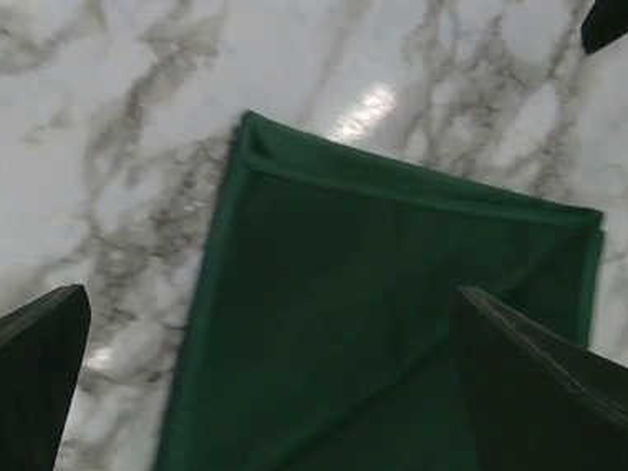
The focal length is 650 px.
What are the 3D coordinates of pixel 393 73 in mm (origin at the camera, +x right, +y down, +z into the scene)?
(50, -101, 406)

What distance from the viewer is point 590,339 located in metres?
0.41

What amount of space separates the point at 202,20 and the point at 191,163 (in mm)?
89

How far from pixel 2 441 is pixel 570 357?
0.09 m

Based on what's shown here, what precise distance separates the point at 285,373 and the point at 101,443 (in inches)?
3.93

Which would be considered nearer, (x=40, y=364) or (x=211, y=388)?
(x=40, y=364)

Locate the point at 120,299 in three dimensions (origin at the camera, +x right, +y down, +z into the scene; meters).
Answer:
(-0.102, 0.033, 0.339)

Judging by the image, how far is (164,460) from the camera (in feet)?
1.07

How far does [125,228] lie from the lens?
347mm

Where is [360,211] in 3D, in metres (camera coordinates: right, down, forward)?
(0.027, -0.014, 0.379)

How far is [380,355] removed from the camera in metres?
0.37

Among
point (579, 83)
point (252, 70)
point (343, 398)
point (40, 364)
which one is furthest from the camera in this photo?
point (579, 83)

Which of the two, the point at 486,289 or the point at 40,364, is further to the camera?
the point at 486,289

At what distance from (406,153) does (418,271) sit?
73 millimetres

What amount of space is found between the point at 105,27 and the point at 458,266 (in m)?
0.25

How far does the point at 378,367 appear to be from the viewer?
0.36 meters

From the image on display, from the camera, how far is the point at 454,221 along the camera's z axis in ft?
1.29

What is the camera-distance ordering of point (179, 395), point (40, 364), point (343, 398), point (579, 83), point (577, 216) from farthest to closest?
1. point (579, 83)
2. point (577, 216)
3. point (343, 398)
4. point (179, 395)
5. point (40, 364)

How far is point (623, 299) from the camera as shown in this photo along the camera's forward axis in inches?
16.43

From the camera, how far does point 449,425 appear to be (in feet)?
1.21

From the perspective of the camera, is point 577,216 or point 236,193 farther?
point 577,216

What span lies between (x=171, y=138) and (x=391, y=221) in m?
0.14

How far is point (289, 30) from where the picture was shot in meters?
0.39
